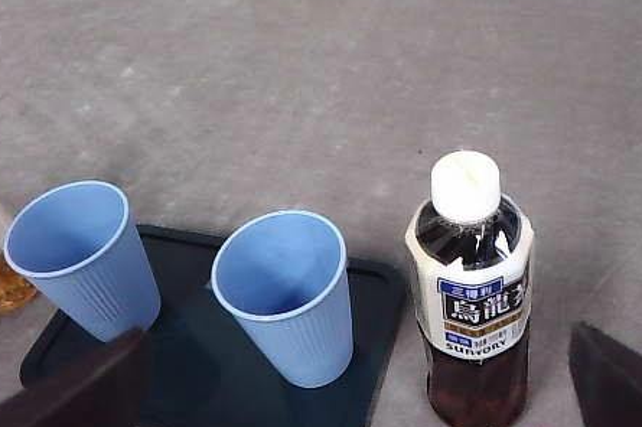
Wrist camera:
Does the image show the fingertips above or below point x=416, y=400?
above

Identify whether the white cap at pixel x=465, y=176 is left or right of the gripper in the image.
right

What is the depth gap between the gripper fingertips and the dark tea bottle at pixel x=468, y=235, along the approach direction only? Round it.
16 centimetres

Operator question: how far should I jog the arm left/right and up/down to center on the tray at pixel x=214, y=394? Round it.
left: 10 centimetres, then down: 22 centimetres

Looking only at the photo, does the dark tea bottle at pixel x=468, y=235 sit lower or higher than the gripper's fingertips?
higher

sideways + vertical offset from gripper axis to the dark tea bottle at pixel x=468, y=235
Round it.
right: 5 centimetres, then down: 5 centimetres

